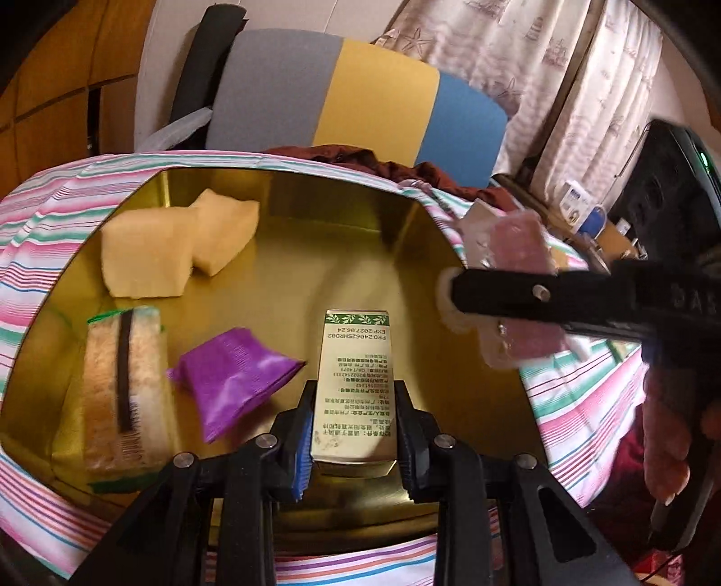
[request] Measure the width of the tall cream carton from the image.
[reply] roughly 3.0 centimetres
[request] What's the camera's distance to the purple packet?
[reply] Roughly 10.5 centimetres from the viewpoint.
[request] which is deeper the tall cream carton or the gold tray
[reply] The gold tray sits farther back.
